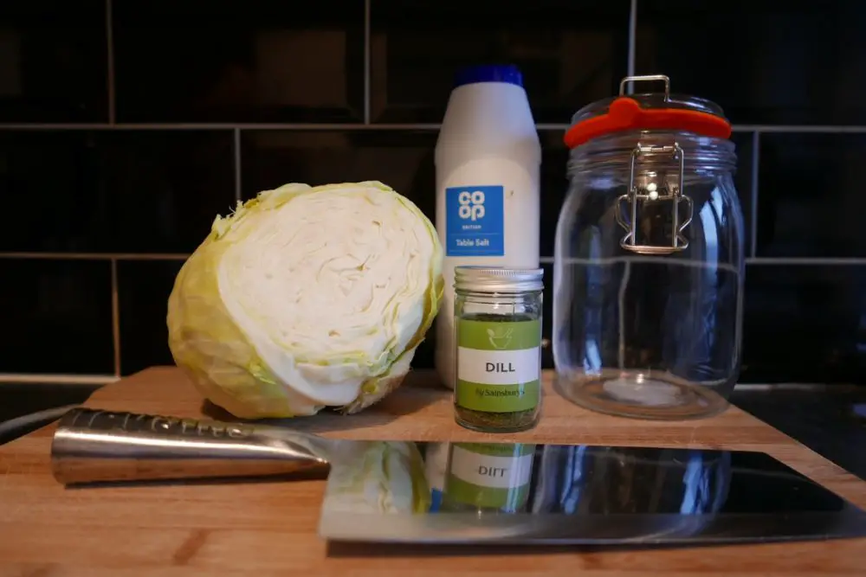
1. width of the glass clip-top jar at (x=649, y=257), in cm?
13.1 cm
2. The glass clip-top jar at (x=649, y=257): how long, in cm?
24.0 cm
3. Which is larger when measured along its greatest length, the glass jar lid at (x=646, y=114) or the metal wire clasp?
the glass jar lid
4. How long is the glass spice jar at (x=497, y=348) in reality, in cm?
9.4 cm
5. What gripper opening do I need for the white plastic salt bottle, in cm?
6.7 cm
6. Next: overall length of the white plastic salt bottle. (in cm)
21.4 cm
